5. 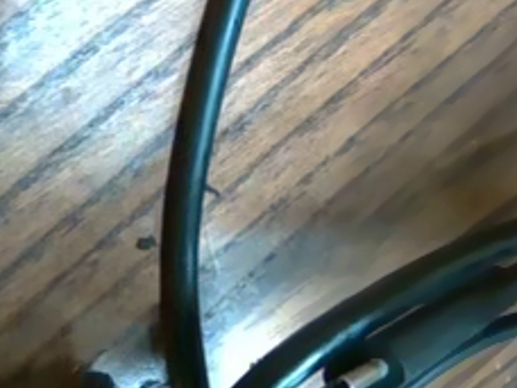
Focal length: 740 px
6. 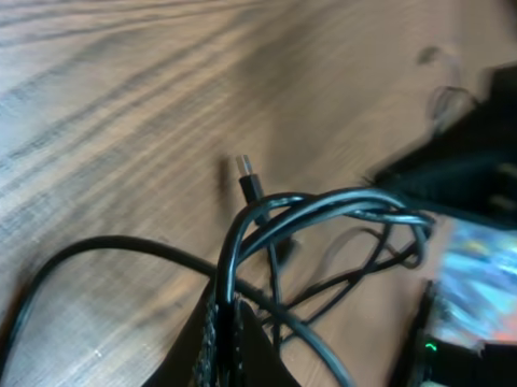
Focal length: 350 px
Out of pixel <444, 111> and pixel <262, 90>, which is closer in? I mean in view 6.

Should be pixel <262, 90>.

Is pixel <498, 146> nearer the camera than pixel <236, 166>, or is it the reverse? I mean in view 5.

The closer one is pixel <236, 166>.

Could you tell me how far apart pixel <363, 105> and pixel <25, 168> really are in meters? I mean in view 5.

0.05 metres

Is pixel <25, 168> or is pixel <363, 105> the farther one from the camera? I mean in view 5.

That's pixel <363, 105>.

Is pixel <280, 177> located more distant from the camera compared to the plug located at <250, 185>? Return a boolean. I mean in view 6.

true

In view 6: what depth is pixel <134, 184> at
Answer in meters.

Close to 0.16 metres.

